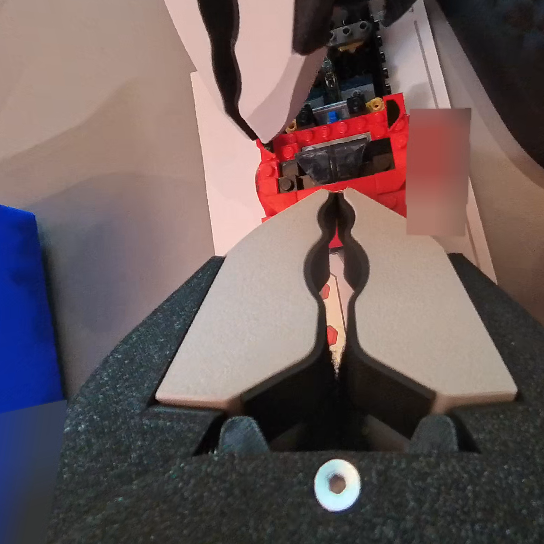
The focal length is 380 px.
i need the depth for the spot at (172, 370)
(1) 4.5 centimeters
(2) 7.6 centimeters
-> (2)
Which one is closer to the lens, the spot at (475, 57) or the spot at (24, 116), in this image?
(1) the spot at (24, 116)
(2) the spot at (475, 57)
-> (2)
Which is closest to the camera between the spot at (55, 34) and the spot at (453, 71)?
(1) the spot at (453, 71)
(2) the spot at (55, 34)
-> (1)
How far is the spot at (283, 59) from where the picture was taken?
(1) 20.1 centimeters
(2) 10.6 centimeters
(3) 5.6 centimeters
-> (2)
Estimate depth: the spot at (70, 374).
(1) 50.0 centimeters
(2) 106.4 centimeters
(3) 226.3 centimeters
(4) 23.5 centimeters
-> (4)
